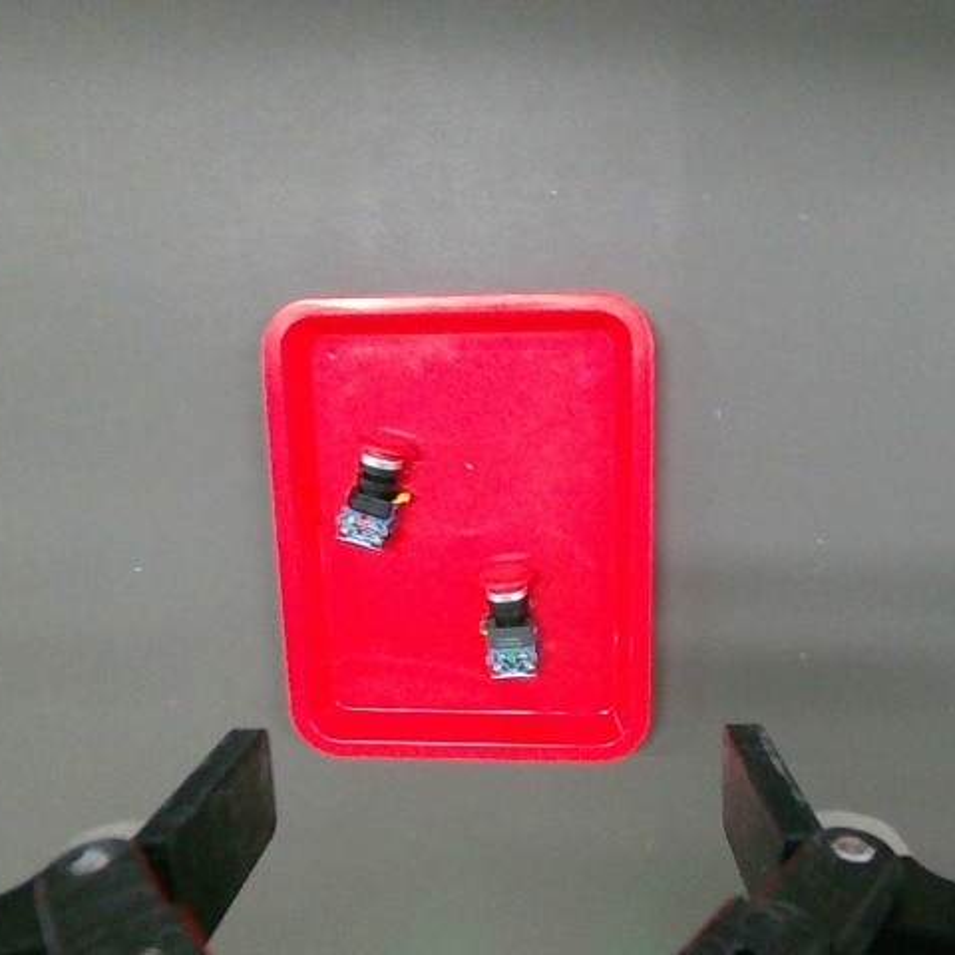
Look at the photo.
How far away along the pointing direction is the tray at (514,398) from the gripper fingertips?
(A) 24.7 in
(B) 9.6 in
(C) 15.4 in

(C) 15.4 in

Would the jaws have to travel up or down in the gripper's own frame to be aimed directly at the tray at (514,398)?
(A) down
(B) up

(B) up

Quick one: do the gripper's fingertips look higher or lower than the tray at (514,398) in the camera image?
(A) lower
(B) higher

(A) lower

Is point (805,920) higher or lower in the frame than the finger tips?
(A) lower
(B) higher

(A) lower

